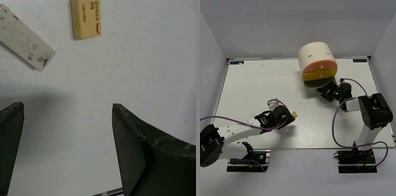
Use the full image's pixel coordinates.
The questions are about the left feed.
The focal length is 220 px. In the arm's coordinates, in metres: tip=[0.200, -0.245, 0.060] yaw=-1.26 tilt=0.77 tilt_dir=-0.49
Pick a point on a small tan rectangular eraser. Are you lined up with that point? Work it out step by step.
Small tan rectangular eraser: at (85, 17)
Spot straight below the gripper: (37, 86)
Error right in the image ≈ 0.040 m
Error up in the image ≈ 0.056 m
Image right, in the arm's axes = (cos(yaw), sin(yaw)) = (cos(-1.26), sin(-1.26)) = (0.306, -0.952)
Image up, in the arm's axes = (-sin(yaw), cos(yaw)) = (0.952, 0.306)
Move = error right × image right + error up × image up = 0.040 × (0.306, -0.952) + 0.056 × (0.952, 0.306) = (0.066, -0.021) m
New position = tip + move = (0.200, -0.245) + (0.066, -0.021) = (0.266, -0.266) m
Length of the move = √(0.066² + (-0.021)²) = 0.069 m
Lined up (within 0.02 m)? 0.069 ≥ 0.02, so no
